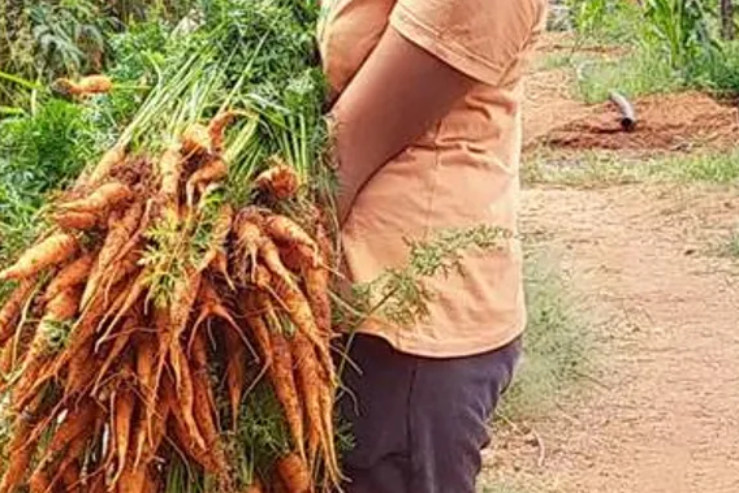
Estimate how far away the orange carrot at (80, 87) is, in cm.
180.5
